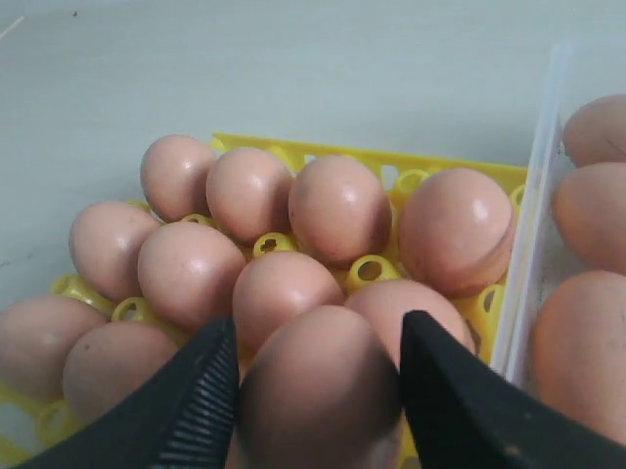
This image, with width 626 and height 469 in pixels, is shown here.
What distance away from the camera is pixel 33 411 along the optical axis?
204 mm

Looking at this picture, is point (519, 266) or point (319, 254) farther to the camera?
point (319, 254)

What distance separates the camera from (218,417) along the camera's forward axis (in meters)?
0.10

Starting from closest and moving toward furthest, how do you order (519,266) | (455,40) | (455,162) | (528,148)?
(519,266) < (455,162) < (528,148) < (455,40)

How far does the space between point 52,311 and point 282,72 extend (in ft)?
0.84

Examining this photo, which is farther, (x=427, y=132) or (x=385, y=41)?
(x=385, y=41)

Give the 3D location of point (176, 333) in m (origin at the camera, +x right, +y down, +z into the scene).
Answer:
(-0.055, 0.048, 0.196)

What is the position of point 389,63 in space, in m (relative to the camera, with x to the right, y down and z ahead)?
(0.056, -0.108, 0.347)

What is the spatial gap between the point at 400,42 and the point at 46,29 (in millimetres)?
490

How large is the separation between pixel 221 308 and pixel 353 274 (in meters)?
0.05

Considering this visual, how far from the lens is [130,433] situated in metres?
0.07

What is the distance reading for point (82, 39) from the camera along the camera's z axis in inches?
22.00

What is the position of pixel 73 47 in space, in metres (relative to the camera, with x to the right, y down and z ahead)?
(-0.270, -0.191, 0.553)

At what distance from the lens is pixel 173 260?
7.38 inches

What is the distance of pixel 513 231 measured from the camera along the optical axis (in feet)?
0.54

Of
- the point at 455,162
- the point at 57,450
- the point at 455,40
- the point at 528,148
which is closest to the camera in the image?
the point at 57,450

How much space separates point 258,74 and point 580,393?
0.33 m

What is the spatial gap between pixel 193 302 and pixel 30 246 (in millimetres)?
219

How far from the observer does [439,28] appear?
13.97 inches

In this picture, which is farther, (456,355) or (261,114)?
(261,114)

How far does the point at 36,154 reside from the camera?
0.42 meters

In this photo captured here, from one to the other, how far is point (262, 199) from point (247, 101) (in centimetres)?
18.8

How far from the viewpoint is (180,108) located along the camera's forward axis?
39.9cm
